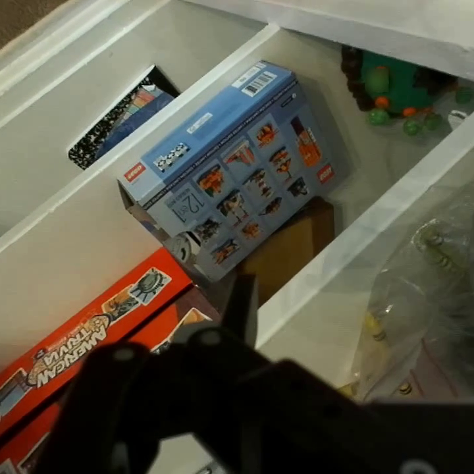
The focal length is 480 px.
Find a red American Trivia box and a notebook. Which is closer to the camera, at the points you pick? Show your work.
Red American Trivia box: at (74, 336), depth ≈ 48.8 cm
Notebook: at (110, 125), depth ≈ 71.3 cm
Depths: 48.8 < 71.3
Closer: red American Trivia box
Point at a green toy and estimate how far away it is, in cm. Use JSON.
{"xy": [396, 81], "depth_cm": 54.5}
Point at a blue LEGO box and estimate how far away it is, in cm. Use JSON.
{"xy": [245, 178], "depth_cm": 47.7}
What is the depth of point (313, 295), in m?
0.269
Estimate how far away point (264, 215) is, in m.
0.515
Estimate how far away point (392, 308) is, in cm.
29.8
